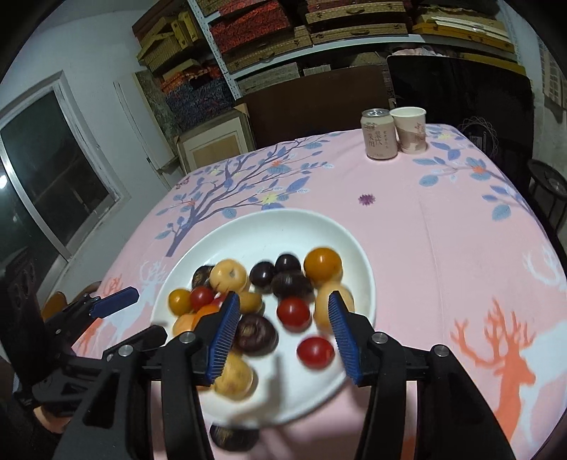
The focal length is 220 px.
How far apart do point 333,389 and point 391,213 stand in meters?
0.23

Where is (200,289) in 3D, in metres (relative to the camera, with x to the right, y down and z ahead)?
(-0.095, 0.054, 0.229)

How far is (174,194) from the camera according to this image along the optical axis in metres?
0.60

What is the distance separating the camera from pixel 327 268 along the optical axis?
0.20 m

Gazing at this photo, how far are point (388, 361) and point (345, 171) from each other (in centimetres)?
36.5

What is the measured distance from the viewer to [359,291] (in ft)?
0.60

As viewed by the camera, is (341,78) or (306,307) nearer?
(306,307)

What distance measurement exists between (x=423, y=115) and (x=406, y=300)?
0.33m

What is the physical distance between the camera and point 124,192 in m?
1.15

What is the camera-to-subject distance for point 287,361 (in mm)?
177

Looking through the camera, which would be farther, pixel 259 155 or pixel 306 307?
pixel 259 155

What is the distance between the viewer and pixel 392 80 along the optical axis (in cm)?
76.2

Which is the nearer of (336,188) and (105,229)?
(336,188)

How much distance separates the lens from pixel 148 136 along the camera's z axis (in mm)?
1229

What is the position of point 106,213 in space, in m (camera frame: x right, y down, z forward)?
(-1.184, -0.184, 1.078)

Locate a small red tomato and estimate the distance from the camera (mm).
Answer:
(315,352), 151 mm

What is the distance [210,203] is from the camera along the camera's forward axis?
453 mm

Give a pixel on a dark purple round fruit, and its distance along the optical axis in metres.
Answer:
[256,334], 0.182 metres

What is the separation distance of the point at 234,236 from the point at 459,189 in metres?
0.35
